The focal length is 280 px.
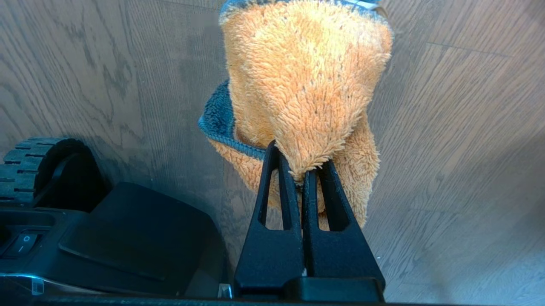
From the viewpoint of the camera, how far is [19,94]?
1.280ft

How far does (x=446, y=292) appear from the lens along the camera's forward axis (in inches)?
28.81

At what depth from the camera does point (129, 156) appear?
456 mm

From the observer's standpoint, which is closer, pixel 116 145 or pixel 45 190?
pixel 45 190

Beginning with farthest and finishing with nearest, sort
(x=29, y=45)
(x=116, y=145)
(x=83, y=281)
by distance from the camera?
(x=116, y=145) → (x=29, y=45) → (x=83, y=281)

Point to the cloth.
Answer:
(306, 85)

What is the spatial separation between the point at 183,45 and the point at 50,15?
154mm

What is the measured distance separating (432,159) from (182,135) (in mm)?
405

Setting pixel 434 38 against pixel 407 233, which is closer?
pixel 434 38

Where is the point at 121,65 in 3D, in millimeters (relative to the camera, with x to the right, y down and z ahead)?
(-199, -118, 363)

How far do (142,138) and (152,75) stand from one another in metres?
0.111

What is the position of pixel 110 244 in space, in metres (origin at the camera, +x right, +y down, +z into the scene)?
(-0.196, 0.110, 0.332)

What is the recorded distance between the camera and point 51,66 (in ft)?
1.196

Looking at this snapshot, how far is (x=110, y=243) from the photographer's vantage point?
0.333 metres

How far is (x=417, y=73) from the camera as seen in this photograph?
0.361 m

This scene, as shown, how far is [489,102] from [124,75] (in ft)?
1.669

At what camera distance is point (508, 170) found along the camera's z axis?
463mm

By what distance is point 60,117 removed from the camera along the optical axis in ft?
1.353
